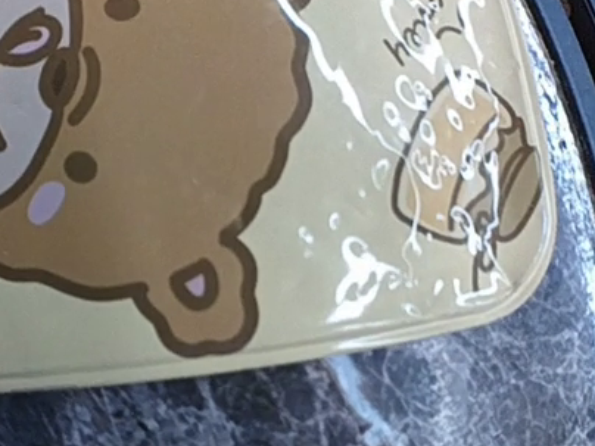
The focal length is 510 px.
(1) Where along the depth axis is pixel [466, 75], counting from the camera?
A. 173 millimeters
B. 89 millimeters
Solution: B. 89 millimeters
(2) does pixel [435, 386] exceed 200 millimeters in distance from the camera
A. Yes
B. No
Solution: B. No
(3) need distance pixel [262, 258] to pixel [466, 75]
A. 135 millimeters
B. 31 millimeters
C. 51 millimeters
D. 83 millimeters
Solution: C. 51 millimeters
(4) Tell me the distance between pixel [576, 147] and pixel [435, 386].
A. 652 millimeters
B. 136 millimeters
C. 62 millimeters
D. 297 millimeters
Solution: C. 62 millimeters
